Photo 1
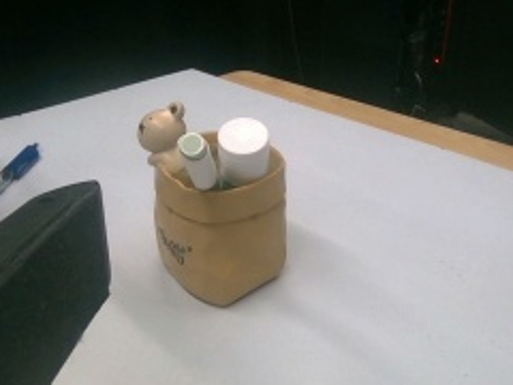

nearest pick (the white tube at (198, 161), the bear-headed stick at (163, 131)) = The white tube
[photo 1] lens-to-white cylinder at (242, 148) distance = 22.1 centimeters
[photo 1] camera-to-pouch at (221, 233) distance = 24.5 centimeters
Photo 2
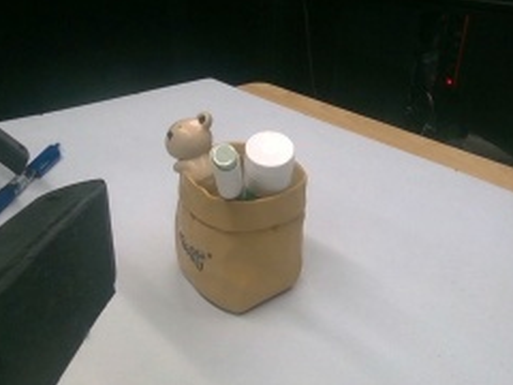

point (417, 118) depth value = 198.6 centimeters
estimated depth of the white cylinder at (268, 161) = 22.8 centimeters
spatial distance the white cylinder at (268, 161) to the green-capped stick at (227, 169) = 3.3 centimeters
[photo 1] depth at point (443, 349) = 24.1 centimeters
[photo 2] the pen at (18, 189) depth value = 38.7 centimeters
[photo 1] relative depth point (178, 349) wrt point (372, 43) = -127.4 centimeters
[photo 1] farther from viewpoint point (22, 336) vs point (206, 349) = Point (206, 349)
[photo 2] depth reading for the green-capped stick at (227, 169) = 20.2 centimeters
